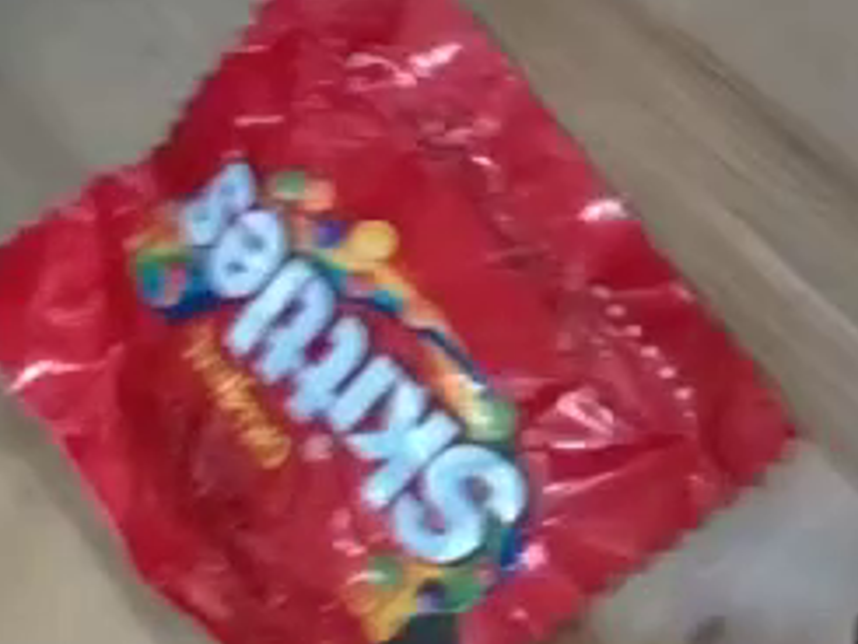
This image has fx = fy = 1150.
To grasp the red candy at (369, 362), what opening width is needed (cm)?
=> 7.3 centimeters.
